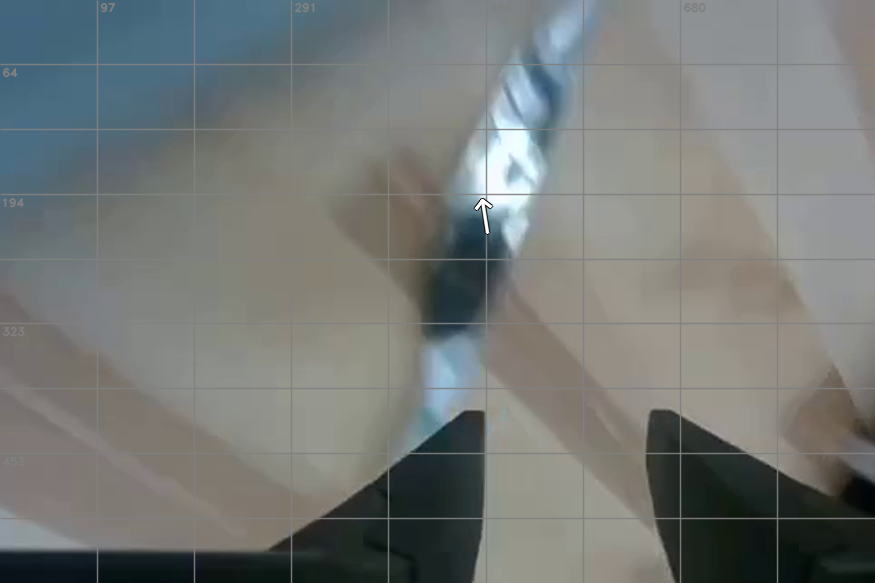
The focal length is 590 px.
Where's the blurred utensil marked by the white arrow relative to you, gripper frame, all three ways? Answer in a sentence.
Along the gripper's own axes, the blurred utensil marked by the white arrow is offset from the fingertips by 1.7cm to the left, 3.6cm up and 4.8cm forward.
